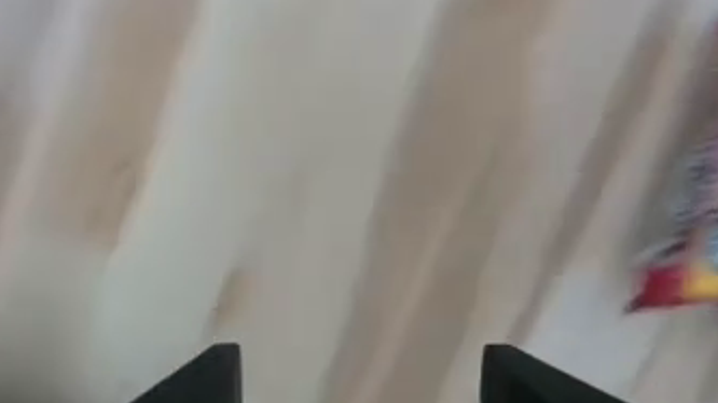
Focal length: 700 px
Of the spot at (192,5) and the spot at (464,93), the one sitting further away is the spot at (464,93).
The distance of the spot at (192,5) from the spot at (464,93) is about 11.4 centimeters.
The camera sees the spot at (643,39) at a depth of 31.7 centimeters.
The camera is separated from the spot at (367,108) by 28.4 centimeters.
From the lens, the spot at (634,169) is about 32.9 centimeters away.
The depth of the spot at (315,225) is 28.6 centimeters.
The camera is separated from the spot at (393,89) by 28.5 centimeters.
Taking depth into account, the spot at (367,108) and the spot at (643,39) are 12.7 centimeters apart.
